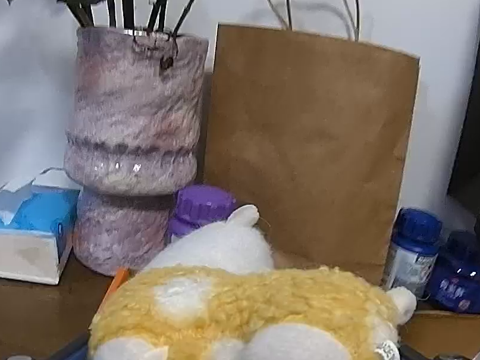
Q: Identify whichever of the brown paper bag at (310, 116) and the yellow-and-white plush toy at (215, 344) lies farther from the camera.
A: the brown paper bag
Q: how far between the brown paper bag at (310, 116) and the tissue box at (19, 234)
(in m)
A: approximately 0.289 m
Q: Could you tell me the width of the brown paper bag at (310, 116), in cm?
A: approximately 19.8 cm
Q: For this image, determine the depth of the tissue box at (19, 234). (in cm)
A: approximately 37.2 cm
